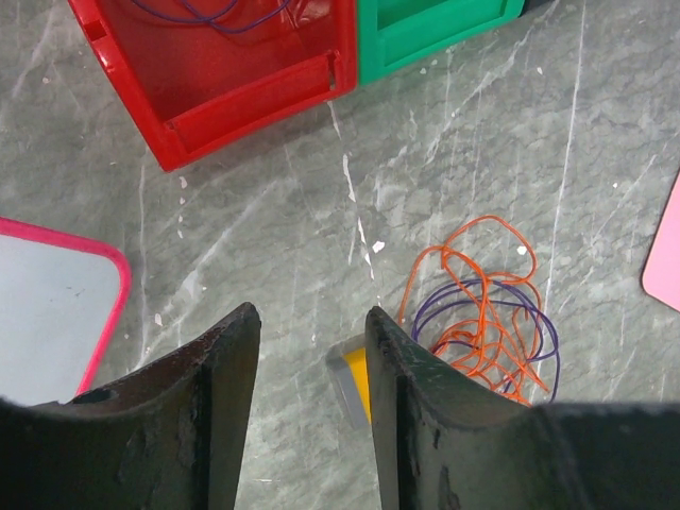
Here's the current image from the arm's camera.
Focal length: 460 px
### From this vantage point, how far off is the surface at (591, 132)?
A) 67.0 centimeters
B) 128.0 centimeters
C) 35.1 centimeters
C

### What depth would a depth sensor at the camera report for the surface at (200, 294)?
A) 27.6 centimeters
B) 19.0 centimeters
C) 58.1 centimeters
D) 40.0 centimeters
A

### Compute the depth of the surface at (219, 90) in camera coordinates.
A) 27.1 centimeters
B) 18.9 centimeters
A

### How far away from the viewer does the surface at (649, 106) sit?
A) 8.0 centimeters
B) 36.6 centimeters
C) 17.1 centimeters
B

